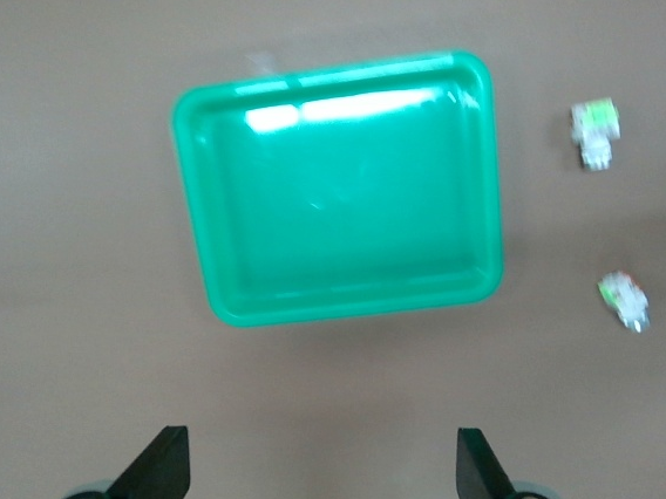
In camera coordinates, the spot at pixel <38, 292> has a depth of 22.4in.
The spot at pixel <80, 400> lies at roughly 23.4in from the camera.
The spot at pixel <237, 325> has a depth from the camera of 20.7in.
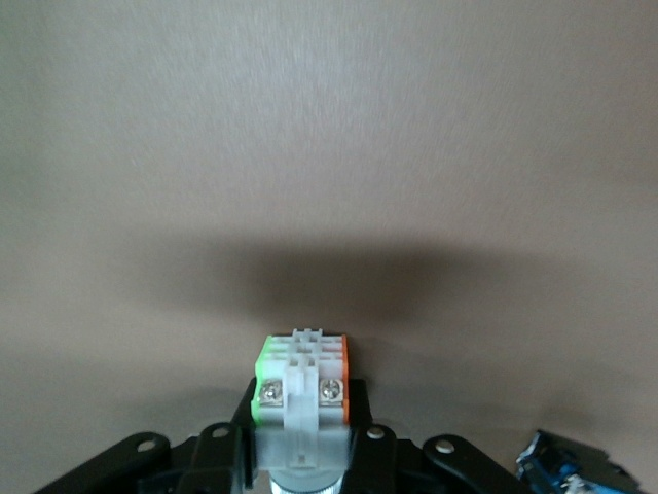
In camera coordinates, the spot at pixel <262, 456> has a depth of 4.9in.
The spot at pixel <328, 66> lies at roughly 5.2in from the camera.
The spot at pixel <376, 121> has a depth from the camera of 5.4in.
